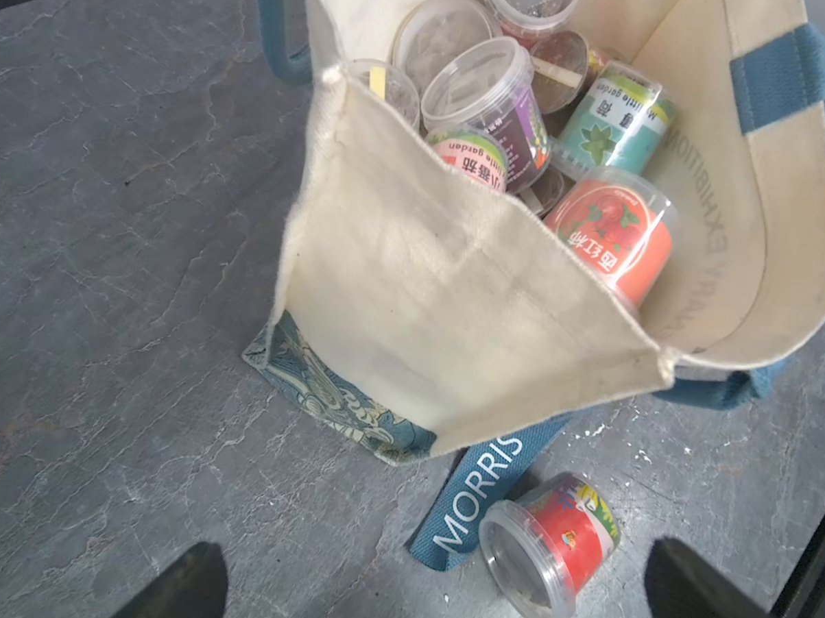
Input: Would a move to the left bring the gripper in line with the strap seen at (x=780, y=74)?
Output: No.
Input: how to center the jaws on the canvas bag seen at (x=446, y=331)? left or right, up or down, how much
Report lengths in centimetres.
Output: right by 0.4; up by 0.4
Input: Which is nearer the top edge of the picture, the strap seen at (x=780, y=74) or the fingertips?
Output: The strap seen at (x=780, y=74).
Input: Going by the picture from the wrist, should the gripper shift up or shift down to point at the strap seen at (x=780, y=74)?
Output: up
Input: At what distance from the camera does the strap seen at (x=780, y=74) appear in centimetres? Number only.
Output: 22.6
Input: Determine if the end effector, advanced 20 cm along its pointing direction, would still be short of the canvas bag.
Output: No.
